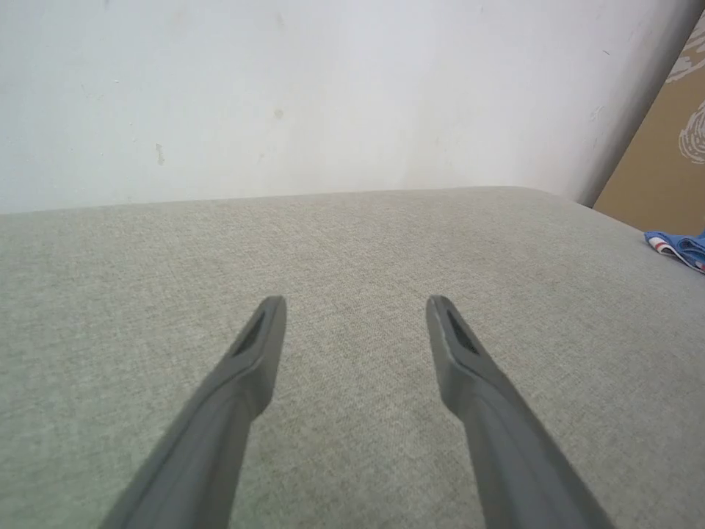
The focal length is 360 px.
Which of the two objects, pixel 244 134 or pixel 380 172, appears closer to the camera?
pixel 244 134

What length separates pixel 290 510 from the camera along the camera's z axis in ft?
0.382

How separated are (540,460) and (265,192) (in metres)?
0.453

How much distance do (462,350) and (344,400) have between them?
84mm

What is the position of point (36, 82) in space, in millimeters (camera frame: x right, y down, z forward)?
(-262, -150, 294)

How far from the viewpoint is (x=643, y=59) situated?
784 millimetres

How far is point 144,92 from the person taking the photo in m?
0.338

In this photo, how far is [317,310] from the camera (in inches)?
7.84

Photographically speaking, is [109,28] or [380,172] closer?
[109,28]

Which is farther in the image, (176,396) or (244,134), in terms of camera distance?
(244,134)

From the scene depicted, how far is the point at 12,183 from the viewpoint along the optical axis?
324mm

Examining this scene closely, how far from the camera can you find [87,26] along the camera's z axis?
11.41 inches

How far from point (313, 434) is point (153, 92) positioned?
0.352 m

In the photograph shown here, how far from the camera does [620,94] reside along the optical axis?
810mm

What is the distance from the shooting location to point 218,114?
38.5 cm

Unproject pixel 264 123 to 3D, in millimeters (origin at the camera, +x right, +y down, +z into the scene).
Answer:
(-102, -163, 418)

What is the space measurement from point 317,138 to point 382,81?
4.51 inches
